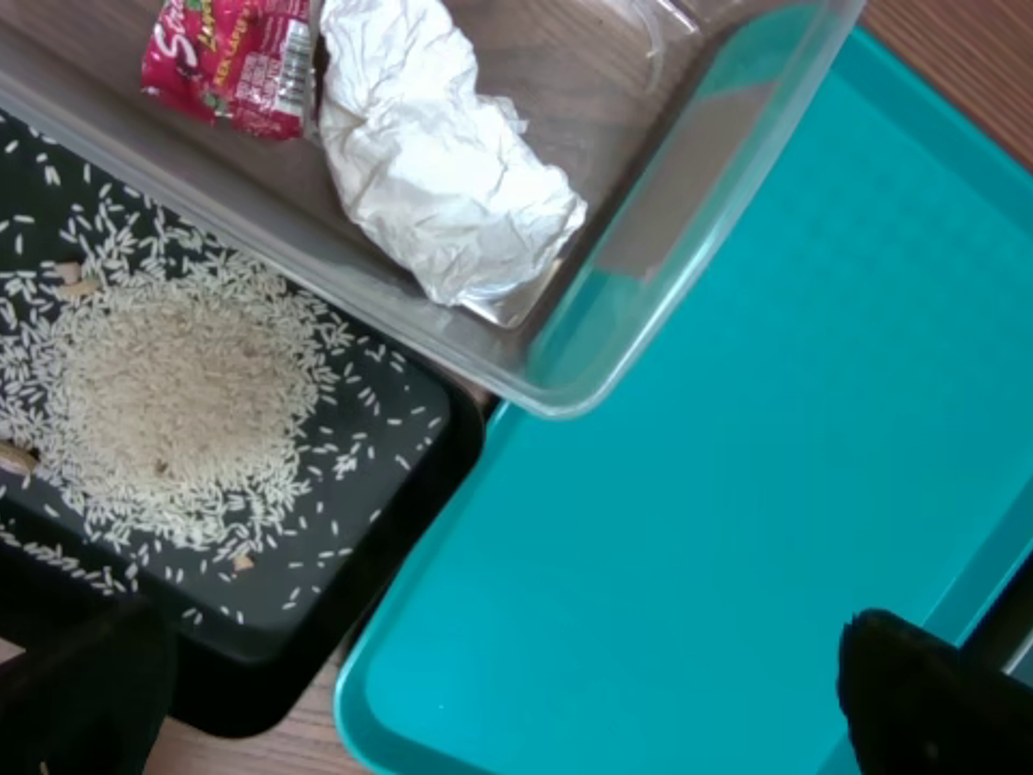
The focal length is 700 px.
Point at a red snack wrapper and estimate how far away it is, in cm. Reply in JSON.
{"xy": [229, 54], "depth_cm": 25.8}
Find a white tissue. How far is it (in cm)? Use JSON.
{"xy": [453, 196], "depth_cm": 25.5}
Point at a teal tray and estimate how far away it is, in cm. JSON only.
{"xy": [831, 461], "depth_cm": 36.5}
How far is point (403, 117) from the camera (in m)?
0.245
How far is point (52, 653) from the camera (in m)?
0.074
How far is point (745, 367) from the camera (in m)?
0.344
